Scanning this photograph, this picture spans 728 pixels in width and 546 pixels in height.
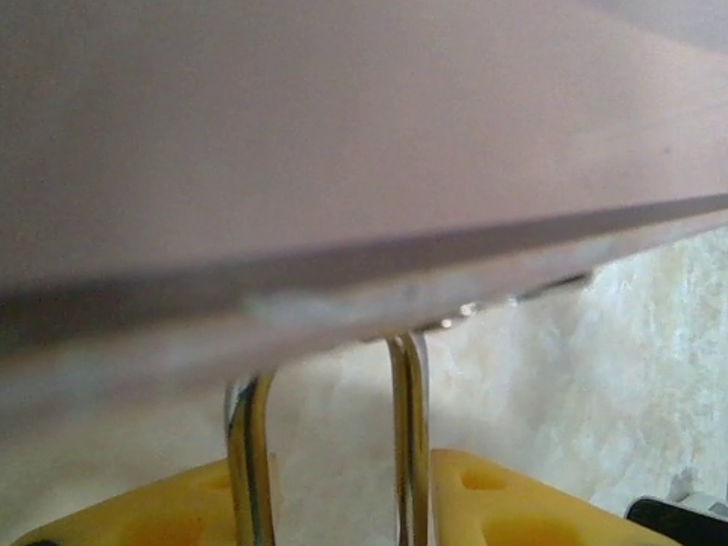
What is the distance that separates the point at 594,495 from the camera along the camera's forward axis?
26.9 cm

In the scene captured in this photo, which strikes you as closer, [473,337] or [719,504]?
[473,337]

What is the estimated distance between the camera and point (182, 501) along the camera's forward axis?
0.238ft

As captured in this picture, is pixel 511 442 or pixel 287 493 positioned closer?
pixel 287 493

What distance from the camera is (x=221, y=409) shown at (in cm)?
11.8

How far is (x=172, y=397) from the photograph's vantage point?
0.11 m

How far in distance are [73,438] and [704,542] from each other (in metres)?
0.15

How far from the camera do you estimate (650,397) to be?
1.061 feet

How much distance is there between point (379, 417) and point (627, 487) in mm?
206

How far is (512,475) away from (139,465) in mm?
65

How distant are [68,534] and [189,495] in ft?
0.05

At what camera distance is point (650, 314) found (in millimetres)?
318

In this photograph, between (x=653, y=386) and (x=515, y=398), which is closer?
(x=515, y=398)

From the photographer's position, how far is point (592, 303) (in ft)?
0.85

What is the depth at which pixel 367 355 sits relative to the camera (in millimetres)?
151

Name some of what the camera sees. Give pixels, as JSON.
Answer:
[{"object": "shackle", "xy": [408, 451]}, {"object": "pink tin", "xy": [319, 91]}]

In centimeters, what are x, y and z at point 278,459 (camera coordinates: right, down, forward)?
(-1.9, 4.1, 13.0)

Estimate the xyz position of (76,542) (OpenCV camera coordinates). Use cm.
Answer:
(-3.1, 2.9, 6.3)
